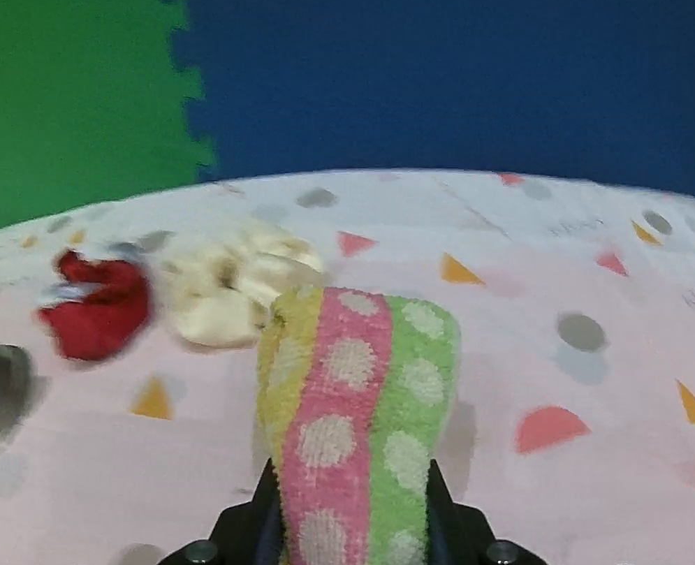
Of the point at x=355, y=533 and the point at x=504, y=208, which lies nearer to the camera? the point at x=355, y=533
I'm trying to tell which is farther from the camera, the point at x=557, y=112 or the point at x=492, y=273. the point at x=557, y=112
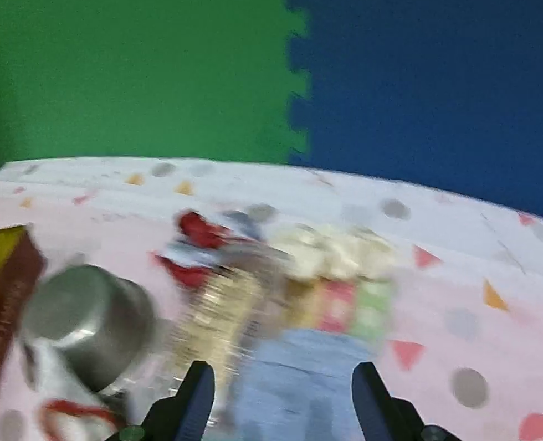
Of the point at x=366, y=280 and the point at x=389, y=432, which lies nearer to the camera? the point at x=389, y=432
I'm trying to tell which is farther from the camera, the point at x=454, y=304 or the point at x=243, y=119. the point at x=243, y=119
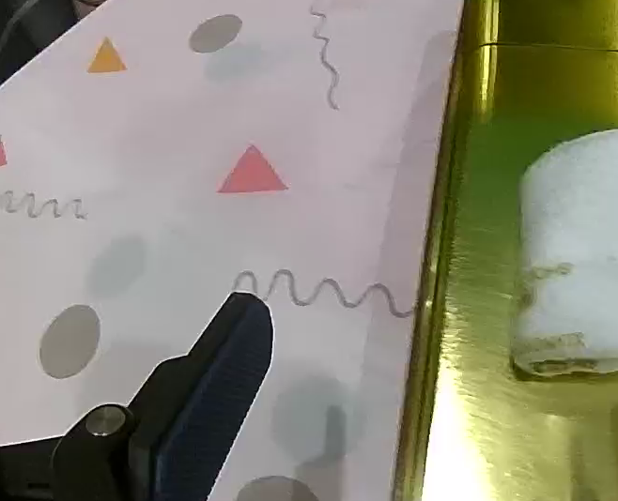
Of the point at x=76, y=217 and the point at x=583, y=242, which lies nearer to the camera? the point at x=583, y=242
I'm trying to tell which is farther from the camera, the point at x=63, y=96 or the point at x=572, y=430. the point at x=63, y=96
